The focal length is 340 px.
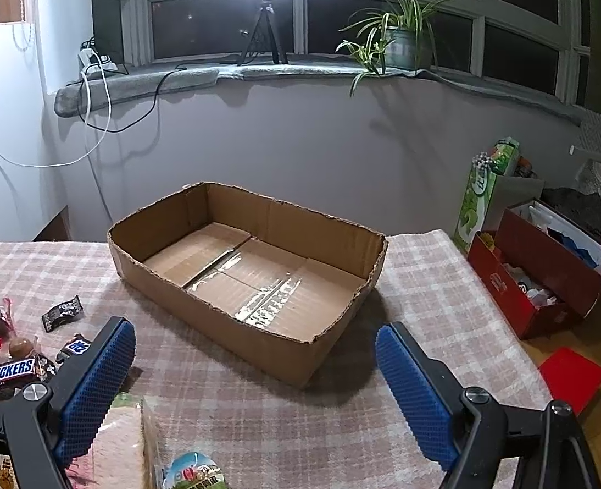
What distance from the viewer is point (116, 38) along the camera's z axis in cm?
106.7

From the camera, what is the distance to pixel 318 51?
1.323 meters

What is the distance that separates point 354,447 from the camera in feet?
0.694

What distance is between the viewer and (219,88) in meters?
0.670

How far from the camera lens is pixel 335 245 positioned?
1.222 feet

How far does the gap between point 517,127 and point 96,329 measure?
1029 mm

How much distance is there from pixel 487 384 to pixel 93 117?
34.64 inches

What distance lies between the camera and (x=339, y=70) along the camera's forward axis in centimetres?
67.5

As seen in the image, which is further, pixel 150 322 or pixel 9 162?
pixel 9 162

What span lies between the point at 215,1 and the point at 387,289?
1.406m

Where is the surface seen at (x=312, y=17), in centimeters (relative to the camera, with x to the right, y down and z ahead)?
(8.4, -97.2, 122.8)

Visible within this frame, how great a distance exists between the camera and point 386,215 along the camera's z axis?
87.7 centimetres

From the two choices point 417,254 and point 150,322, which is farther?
point 417,254

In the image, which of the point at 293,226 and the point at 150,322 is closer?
the point at 150,322

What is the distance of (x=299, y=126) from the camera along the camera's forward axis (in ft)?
2.404

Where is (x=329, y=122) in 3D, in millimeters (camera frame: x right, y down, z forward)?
(72, -275, 734)

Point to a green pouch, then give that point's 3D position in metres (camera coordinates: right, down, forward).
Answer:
[199,485], at (-0.056, 0.150, 0.163)

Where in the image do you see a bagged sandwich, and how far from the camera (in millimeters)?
[120,467], 151 millimeters

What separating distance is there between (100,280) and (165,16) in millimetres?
1359
